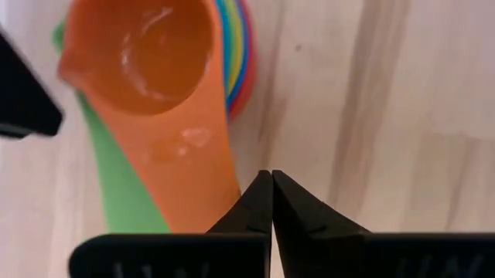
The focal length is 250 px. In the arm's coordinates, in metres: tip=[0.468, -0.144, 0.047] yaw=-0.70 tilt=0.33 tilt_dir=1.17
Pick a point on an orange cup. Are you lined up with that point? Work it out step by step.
Orange cup: pixel (148, 54)
Where the gripper would land: (273, 169)
Gap right in the image ≈ -0.056 m
Gap up in the image ≈ 0.059 m
Image right, in the arm's axes = (cos(yaw), sin(yaw)) = (cos(-0.70), sin(-0.70)) = (0.765, -0.644)
Image up, in the arm's axes = (-sin(yaw), cos(yaw)) = (0.644, 0.765)
Move = gap right · image right + gap up · image up = -0.056 · (0.765, -0.644) + 0.059 · (0.644, 0.765) = (-0.005, 0.081) m
Goal = tip + move = (0.468, -0.144) + (-0.005, 0.081) = (0.463, -0.063) m
Length of the move = √((-0.005)² + 0.081²) = 0.081 m
Lined up (within 0.02 m)? 0.081 ≥ 0.02, so no
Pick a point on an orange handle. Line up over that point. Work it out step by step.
Orange handle: pixel (233, 185)
Where the gripper would land: (273, 169)
Gap right in the image ≈ -0.015 m
Gap up in the image ≈ 0.003 m
Image right, in the arm's axes = (cos(yaw), sin(yaw)) = (cos(-0.70), sin(-0.70)) = (0.765, -0.644)
Image up, in the arm's axes = (-sin(yaw), cos(yaw)) = (0.644, 0.765)
Move = gap right · image right + gap up · image up = -0.015 · (0.765, -0.644) + 0.003 · (0.644, 0.765) = (-0.010, 0.012) m
Goal = tip + move = (0.468, -0.144) + (-0.010, 0.012) = (0.458, -0.132) m
Length of the move = √((-0.010)² + 0.012²) = 0.016 m
Lined up already (within 0.02 m)? 0.016 < 0.02, so yes
